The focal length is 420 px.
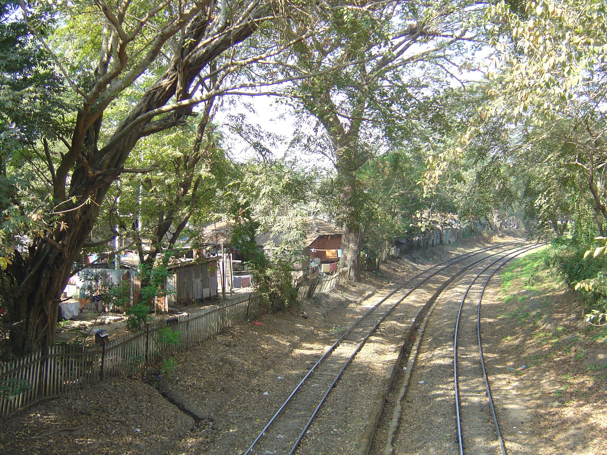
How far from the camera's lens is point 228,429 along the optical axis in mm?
8352

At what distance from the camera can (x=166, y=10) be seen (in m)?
13.1

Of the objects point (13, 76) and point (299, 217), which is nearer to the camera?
point (13, 76)

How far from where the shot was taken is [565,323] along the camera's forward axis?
1314cm

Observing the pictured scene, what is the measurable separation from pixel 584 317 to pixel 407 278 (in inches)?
697

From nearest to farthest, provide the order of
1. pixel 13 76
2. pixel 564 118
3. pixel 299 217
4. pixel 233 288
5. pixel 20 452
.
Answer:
1. pixel 20 452
2. pixel 13 76
3. pixel 564 118
4. pixel 299 217
5. pixel 233 288

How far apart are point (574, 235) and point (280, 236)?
1200cm

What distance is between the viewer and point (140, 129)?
28.8 feet

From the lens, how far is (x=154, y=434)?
7773mm

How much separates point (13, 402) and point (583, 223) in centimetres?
1581

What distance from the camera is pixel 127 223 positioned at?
14.4 m

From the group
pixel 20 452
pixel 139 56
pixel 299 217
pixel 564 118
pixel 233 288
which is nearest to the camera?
pixel 20 452

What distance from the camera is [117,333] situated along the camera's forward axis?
43.2 ft

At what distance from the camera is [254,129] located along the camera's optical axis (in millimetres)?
15039

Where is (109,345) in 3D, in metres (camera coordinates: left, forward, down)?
(4.11, 8.98, 2.50)

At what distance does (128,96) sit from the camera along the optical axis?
1548 centimetres

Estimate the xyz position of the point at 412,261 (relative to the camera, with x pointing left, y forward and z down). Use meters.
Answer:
(-9.51, 37.16, 3.00)

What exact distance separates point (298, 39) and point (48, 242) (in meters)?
6.48

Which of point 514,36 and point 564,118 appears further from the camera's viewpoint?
point 564,118

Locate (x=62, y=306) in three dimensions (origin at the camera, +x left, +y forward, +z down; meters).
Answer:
(8.34, 14.67, 2.73)

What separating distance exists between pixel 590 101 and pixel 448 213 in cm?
2900

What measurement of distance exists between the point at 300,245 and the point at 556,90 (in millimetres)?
13224

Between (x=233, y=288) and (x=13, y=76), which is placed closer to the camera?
(x=13, y=76)
